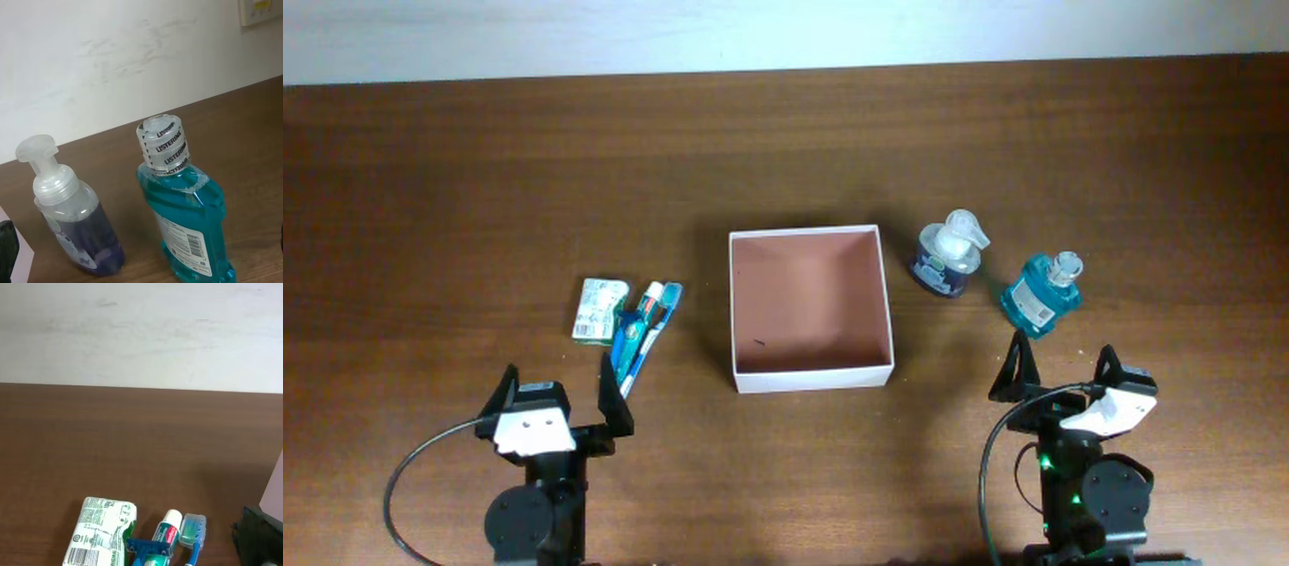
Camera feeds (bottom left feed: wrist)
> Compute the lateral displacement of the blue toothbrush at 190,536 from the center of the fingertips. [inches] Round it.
right 3 inches
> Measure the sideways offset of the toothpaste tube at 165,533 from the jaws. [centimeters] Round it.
right 6 centimeters
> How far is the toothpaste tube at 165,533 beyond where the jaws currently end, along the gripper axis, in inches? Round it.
5 inches
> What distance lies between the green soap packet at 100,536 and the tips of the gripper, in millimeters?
174 millimeters
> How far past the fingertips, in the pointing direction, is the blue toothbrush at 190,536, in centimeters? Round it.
13 centimeters
